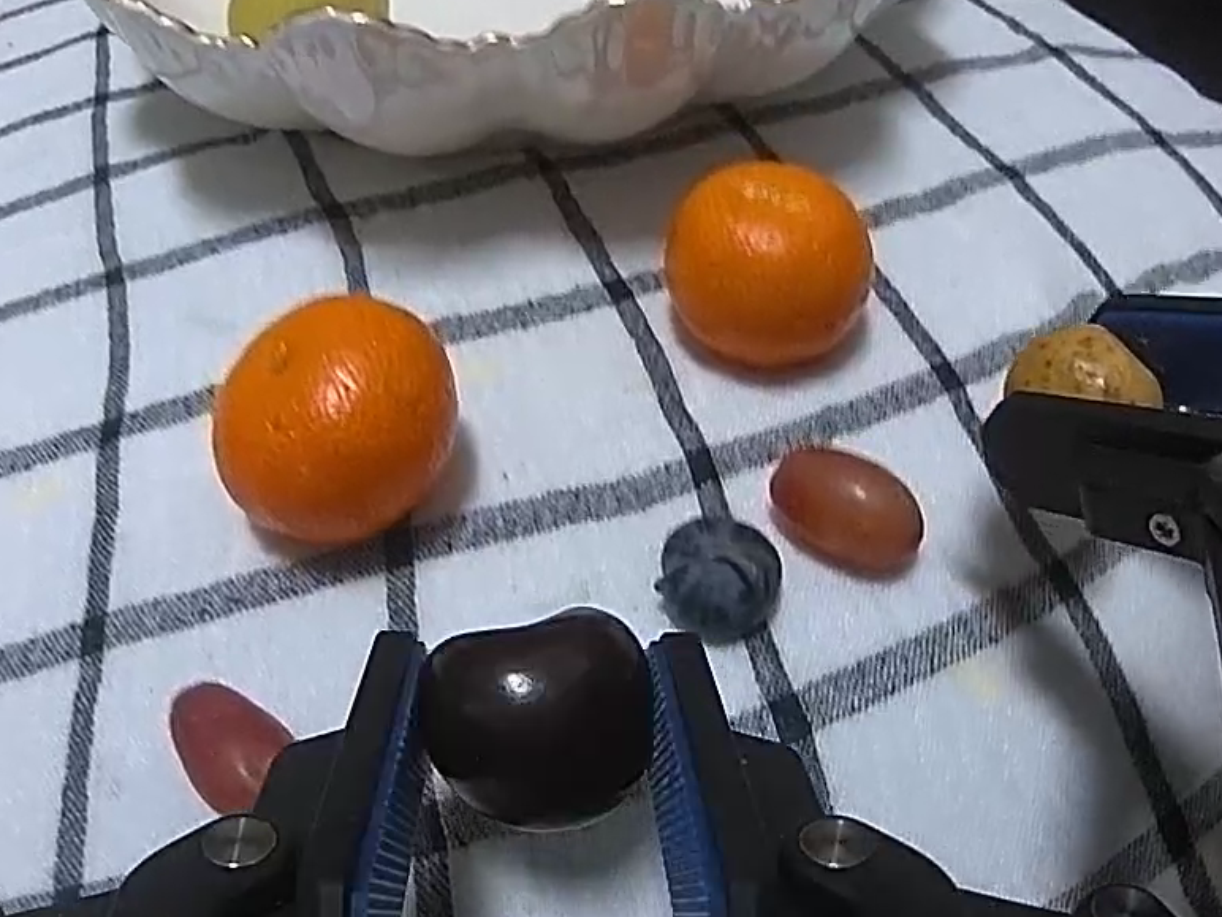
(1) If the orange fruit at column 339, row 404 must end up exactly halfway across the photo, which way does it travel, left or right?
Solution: Right.
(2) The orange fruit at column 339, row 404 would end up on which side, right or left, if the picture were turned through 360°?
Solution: Left.
